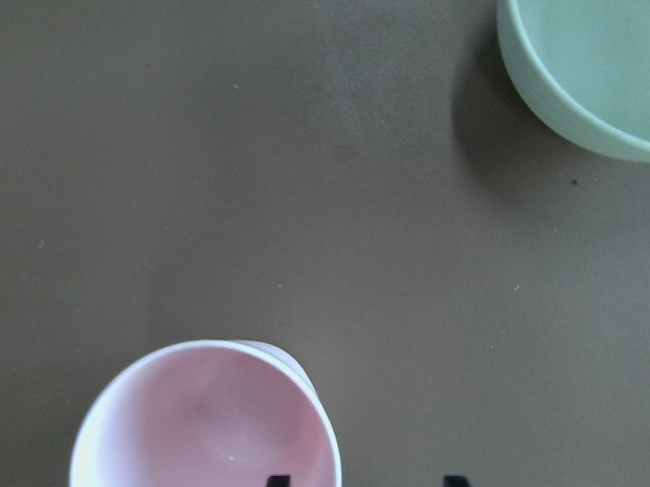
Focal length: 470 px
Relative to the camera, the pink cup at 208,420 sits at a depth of 0.213m.
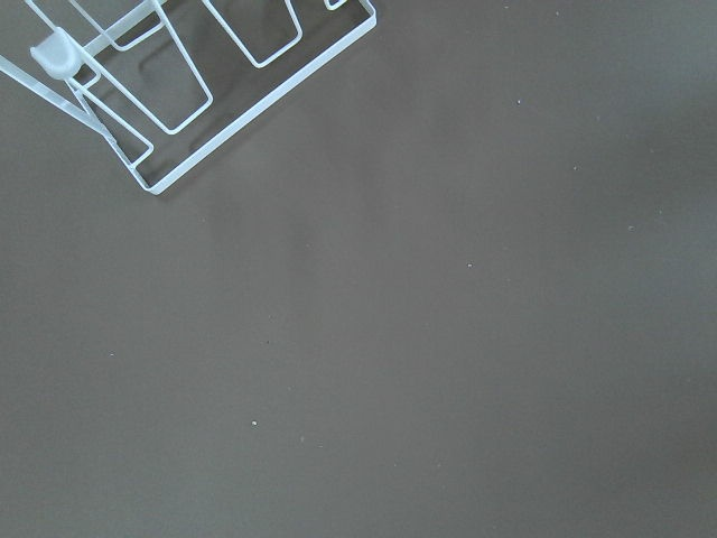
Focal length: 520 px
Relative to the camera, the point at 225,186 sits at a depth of 0.406m.
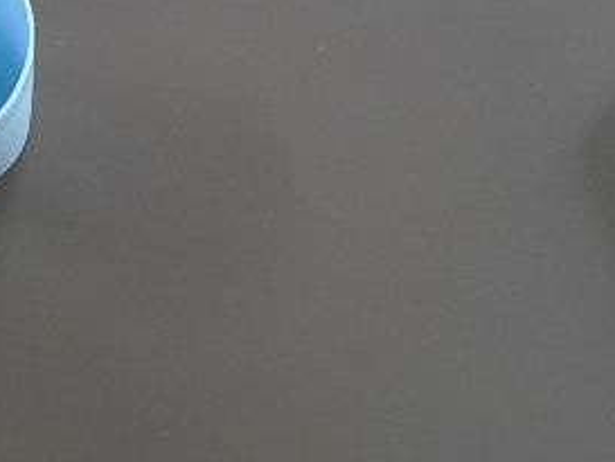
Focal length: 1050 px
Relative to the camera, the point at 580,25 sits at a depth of 0.429m.
